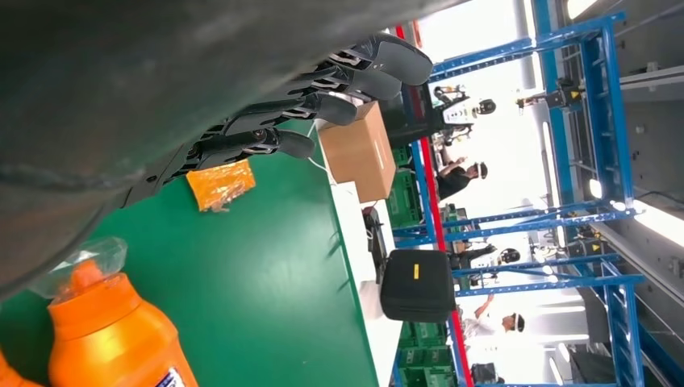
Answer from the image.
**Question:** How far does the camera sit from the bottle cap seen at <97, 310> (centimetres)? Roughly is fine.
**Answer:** It's roughly 24 centimetres from the lens.

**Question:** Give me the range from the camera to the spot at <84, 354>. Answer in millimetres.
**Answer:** Approximately 235 millimetres.

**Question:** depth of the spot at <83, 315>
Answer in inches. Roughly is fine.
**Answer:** The spot at <83, 315> sits about 9 inches away.

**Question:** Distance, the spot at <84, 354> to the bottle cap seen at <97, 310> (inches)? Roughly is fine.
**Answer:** Close to 1 inch.

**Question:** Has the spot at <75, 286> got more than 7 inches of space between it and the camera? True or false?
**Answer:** true

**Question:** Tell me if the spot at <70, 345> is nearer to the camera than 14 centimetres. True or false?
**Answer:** false

